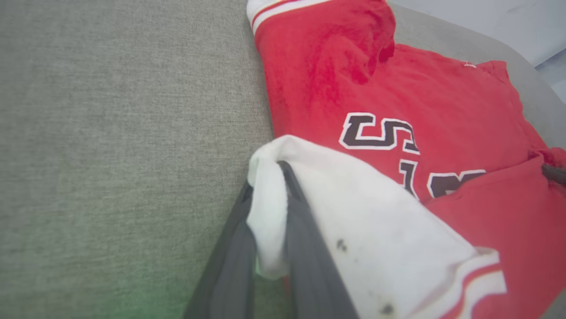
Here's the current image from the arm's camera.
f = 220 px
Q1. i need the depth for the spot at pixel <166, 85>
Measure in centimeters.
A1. 12.5 cm

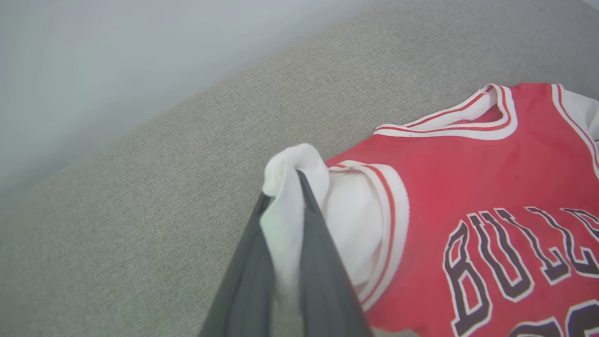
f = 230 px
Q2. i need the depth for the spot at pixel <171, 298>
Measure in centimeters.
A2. 18.2 cm

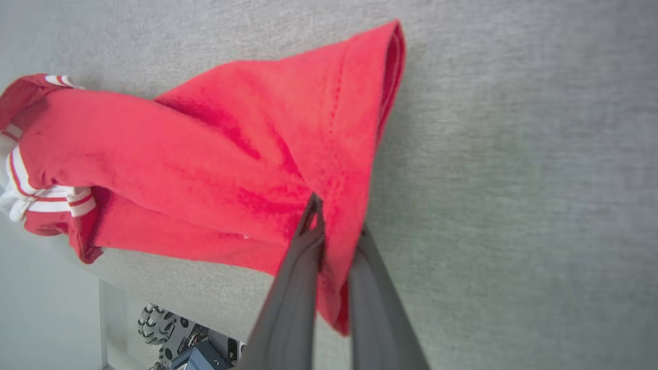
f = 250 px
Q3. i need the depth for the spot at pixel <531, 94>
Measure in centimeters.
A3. 9.4 cm

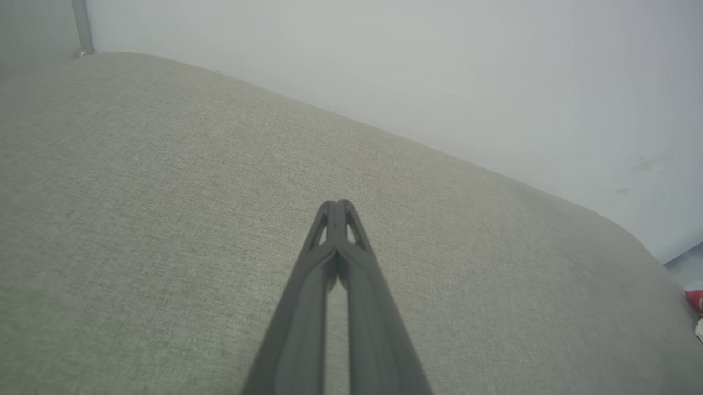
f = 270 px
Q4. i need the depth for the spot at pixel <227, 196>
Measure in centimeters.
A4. 23.0 cm

